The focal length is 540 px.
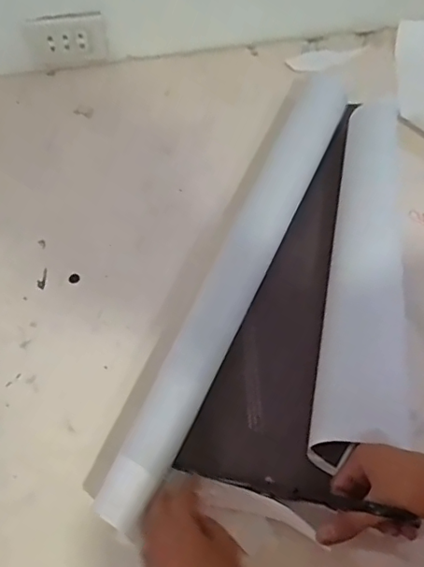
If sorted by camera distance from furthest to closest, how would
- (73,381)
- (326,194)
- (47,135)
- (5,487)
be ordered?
1. (47,135)
2. (326,194)
3. (73,381)
4. (5,487)

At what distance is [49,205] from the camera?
73.2 cm

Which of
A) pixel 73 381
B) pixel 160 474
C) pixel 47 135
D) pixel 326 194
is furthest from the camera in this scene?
pixel 47 135

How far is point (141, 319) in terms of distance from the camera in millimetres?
625

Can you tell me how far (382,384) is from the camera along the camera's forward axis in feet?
1.877

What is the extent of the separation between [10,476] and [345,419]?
34.8 centimetres

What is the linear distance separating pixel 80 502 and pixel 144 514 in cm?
9.6

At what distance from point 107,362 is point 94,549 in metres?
0.194

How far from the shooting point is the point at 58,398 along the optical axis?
576 millimetres

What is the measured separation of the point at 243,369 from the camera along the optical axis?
57.0cm

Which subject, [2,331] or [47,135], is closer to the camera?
[2,331]

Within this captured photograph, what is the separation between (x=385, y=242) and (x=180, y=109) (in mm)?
377

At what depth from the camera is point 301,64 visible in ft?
2.823

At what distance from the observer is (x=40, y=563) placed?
490 mm

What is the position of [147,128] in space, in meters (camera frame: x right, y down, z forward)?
(-0.096, -0.224, 0.804)

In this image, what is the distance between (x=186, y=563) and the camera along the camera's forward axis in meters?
0.428

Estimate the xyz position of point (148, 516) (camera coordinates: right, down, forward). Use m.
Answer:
(-0.056, 0.202, 0.454)

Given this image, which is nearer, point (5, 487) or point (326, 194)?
point (5, 487)

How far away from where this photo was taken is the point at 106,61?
34.73 inches

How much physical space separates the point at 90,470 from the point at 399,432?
0.315 m

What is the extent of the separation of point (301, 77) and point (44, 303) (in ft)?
1.696

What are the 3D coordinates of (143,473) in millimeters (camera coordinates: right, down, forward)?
(-62, 172, 476)

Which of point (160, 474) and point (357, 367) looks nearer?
point (160, 474)
